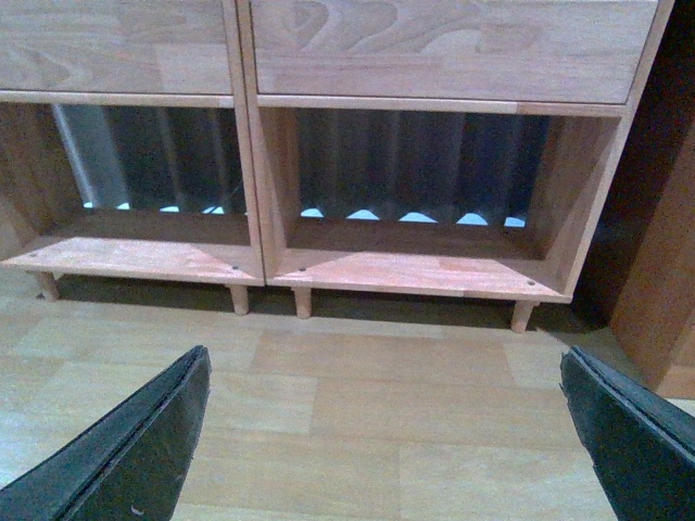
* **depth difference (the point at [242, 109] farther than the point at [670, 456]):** 0.614 m
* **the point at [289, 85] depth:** 0.661 m
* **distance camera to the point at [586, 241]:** 0.760 m
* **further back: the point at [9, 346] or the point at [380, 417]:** the point at [9, 346]
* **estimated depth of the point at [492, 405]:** 0.755 m
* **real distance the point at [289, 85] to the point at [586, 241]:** 0.572 m
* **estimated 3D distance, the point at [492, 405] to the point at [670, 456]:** 0.744 m
